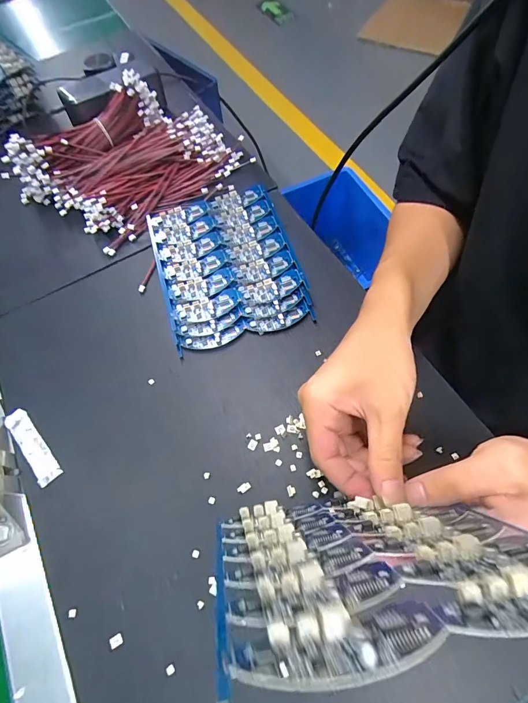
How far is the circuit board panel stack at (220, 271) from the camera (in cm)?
39.9
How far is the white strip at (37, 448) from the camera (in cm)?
32.6
